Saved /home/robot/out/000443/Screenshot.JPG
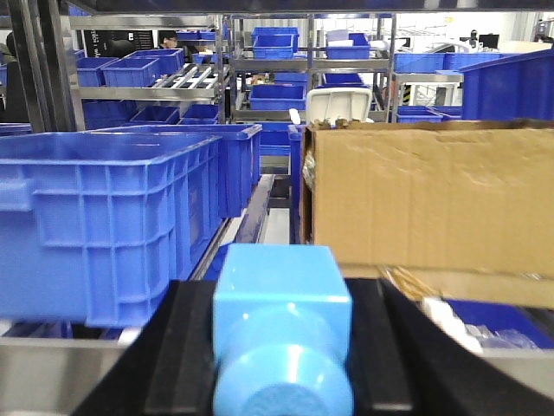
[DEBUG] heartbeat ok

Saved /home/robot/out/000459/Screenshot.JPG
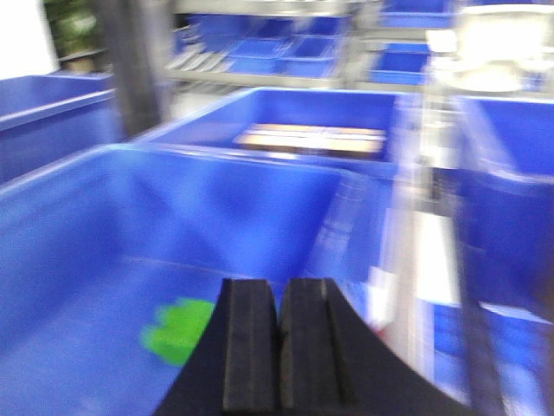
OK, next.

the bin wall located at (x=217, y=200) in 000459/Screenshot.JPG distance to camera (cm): 51.7
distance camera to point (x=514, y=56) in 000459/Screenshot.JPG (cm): 200.4
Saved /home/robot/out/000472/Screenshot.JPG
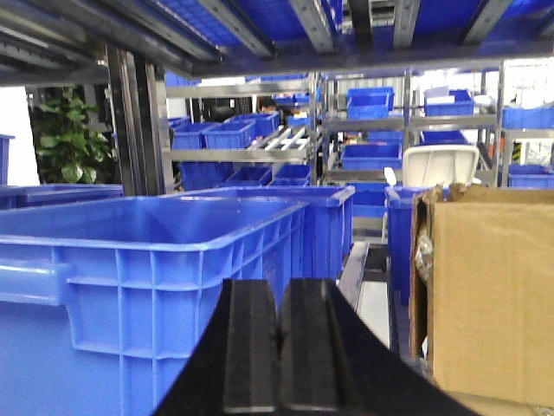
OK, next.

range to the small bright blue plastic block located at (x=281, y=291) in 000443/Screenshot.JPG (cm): 9.3
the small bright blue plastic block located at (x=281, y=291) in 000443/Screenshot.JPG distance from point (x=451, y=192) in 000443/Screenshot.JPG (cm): 41.3
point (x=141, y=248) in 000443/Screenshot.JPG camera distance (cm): 40.6
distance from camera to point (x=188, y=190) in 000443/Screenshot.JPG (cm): 54.4
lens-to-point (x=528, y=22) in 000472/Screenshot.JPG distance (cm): 88.1
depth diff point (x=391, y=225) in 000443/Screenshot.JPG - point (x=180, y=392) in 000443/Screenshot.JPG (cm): 40.5
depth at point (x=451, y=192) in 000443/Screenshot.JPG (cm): 46.2
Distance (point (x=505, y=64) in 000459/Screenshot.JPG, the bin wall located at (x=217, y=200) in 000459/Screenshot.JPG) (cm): 200.4
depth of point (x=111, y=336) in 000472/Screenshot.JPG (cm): 31.3
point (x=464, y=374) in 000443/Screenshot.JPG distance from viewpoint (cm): 7.2
